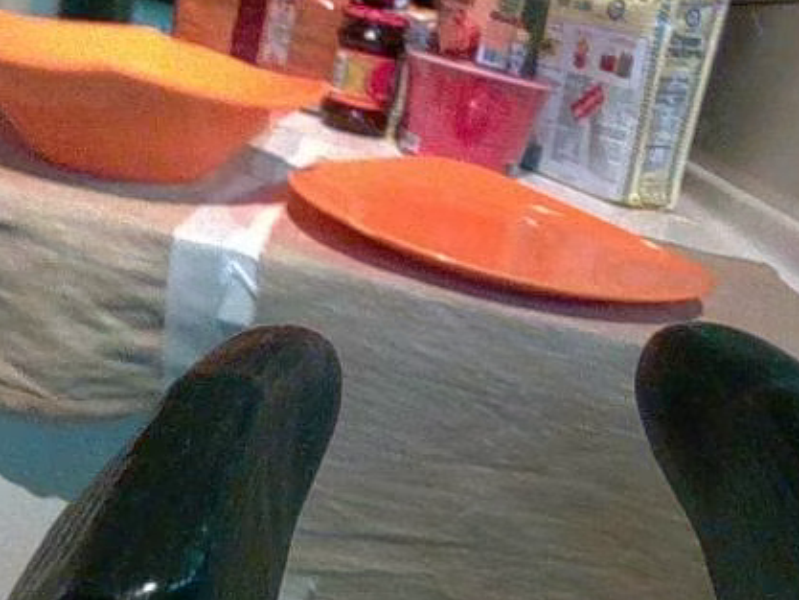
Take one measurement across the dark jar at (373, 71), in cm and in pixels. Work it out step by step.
True size ≈ 5.2 cm
Edge pixels: (336, 63), (396, 77)
Apparent size = √((396 - 336)² + (77 - 63)²) = 62 px
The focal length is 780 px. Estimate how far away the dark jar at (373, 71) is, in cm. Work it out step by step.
Distance from the camera = focal length · true size / apparent size = 780 · 5.2 / 62 = 65.4 cm
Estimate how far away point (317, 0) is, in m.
0.68
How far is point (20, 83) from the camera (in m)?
0.32
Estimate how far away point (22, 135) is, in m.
0.37
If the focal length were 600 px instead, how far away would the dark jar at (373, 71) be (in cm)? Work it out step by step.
Distance from the camera = focal length · true size / apparent size = 600 · 5.2 / 62 = 50.3 cm
